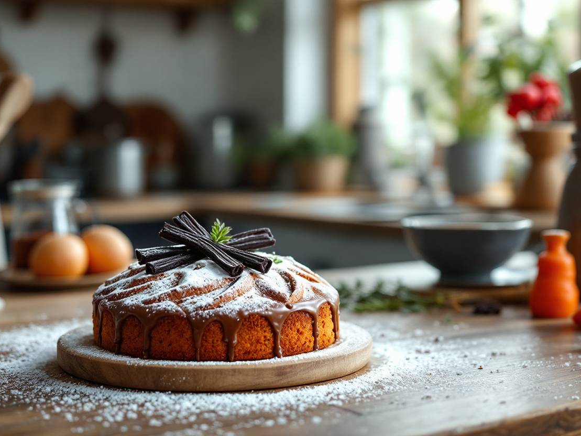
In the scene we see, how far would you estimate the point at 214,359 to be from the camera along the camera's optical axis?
773mm

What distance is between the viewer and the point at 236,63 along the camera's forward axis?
14.5 ft

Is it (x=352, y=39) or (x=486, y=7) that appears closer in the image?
(x=486, y=7)

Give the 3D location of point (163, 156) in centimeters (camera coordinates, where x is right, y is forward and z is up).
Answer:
(-74, 428, 35)

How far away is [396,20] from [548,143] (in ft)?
5.99

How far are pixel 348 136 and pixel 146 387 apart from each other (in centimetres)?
325

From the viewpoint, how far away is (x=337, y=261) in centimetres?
263

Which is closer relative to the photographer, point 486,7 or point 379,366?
point 379,366

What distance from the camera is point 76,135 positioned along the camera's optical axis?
13.3 ft

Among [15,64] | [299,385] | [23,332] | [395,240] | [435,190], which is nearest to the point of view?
[299,385]

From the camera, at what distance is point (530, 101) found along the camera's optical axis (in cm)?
250

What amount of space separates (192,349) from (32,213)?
857 millimetres

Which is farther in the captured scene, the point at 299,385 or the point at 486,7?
the point at 486,7

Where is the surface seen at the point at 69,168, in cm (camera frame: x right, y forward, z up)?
(-117, 389, 26)

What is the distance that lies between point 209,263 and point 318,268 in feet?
6.40

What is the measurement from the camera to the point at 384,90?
4079mm

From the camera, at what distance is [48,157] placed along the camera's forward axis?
154 inches

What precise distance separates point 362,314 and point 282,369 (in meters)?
0.42

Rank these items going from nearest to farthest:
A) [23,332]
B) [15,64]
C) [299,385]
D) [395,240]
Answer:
1. [299,385]
2. [23,332]
3. [395,240]
4. [15,64]

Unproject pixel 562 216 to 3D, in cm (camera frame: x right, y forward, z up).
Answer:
(45, 121, 0)

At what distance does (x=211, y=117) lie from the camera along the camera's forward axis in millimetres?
4390

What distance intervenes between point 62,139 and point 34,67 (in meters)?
0.41

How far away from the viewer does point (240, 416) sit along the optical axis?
65 cm
